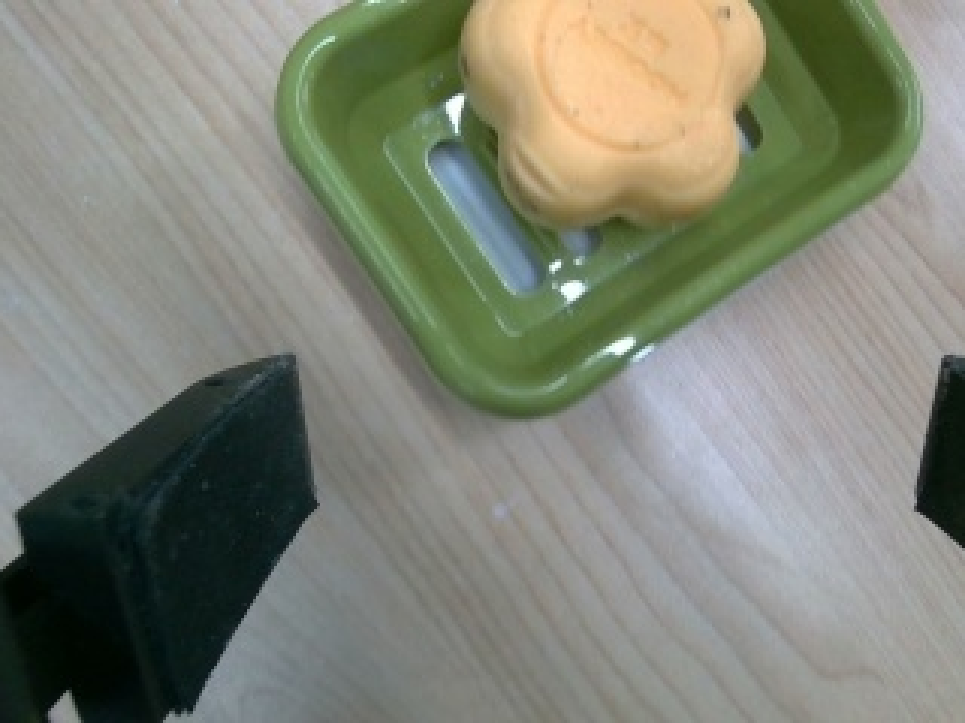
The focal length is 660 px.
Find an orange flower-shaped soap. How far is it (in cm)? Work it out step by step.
Position in the image: (613, 97)
Edges: (477, 114), (737, 114)
Size in pixels = 737 - 477 = 260 px
Real size ≈ 5.3 cm
Distance = focal length * real size / size in pixels = 660 * 5.3 / 260 = 13.5 cm
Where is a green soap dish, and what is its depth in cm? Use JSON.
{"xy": [438, 323], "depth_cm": 12.4}
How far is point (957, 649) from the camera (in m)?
0.184
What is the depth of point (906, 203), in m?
0.192
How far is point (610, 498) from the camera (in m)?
0.174
